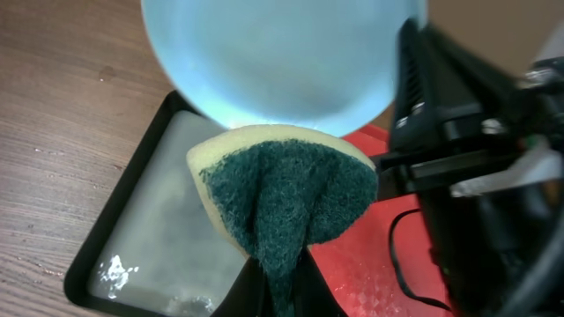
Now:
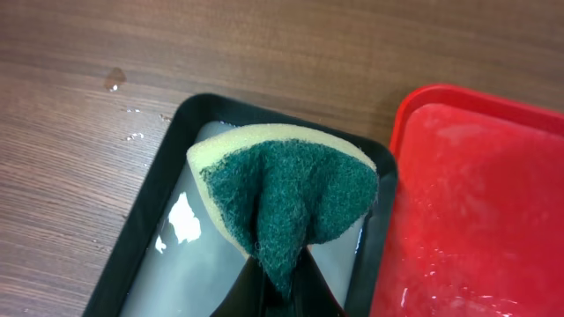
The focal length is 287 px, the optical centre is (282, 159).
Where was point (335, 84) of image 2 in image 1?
hidden
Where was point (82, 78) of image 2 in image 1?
[79, 69]
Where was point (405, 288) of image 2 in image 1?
hidden
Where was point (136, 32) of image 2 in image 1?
[124, 44]
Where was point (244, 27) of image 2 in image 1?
hidden
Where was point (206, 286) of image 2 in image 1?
[177, 212]
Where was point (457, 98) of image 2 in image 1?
hidden
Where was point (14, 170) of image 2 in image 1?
[18, 127]
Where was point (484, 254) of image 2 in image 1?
hidden
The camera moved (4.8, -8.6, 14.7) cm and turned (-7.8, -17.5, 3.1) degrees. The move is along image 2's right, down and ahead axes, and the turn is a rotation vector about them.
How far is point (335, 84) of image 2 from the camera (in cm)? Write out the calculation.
In image 1: hidden, so can't triangulate
Depth by eye ≈ 29.5 cm
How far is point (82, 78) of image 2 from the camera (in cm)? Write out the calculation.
In image 1: (79, 69)
Lens distortion: small
Corrected for the turn = (79, 69) rotated by (7.8, 17.5, -3.1) degrees = (179, 49)
Parallax in x = 179 − 82 = 97 px
Pixels from centre = 179 − 282 = -103 px
Depth = (focal length × move right − pixels from centre × move ahead) ÷ parallax = (287 × 4.8 − (-103) × 14.7) ÷ 97 = (1377.6 − (-1514.1)) ÷ 97 = 2891.7 ÷ 97 = 29.8 cm
